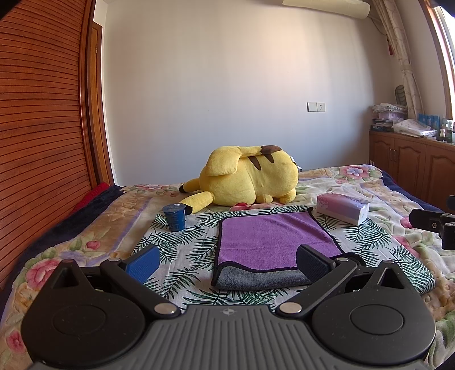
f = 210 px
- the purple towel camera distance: 489 mm
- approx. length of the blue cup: 80 mm
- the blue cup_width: 55 mm
